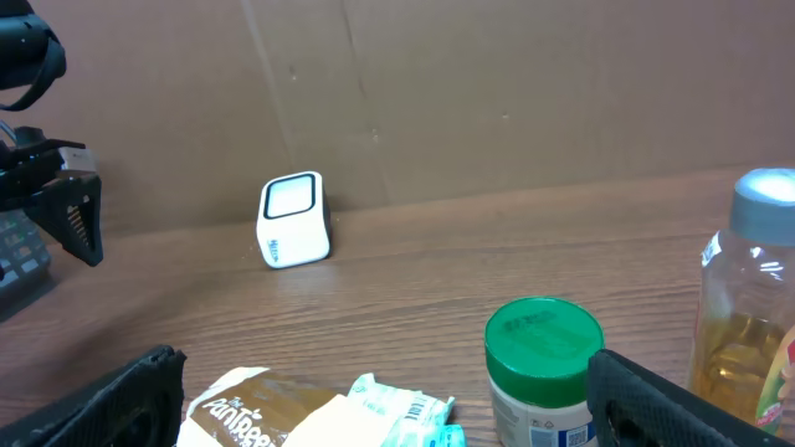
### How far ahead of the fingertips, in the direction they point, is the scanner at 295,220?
400 mm

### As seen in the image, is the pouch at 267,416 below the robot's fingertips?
Yes

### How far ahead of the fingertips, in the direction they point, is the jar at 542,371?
81 mm

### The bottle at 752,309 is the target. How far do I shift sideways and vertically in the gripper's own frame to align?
Right: 166 mm, down: 43 mm

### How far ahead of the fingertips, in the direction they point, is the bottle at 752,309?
81 mm

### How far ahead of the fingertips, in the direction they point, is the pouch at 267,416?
97 mm

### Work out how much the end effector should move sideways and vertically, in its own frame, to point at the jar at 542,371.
Right: 74 mm, down: 82 mm

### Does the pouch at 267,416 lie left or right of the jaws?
Left

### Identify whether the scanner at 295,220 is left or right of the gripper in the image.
Left

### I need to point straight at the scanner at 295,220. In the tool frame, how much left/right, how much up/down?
Left: 130 mm, down: 142 mm

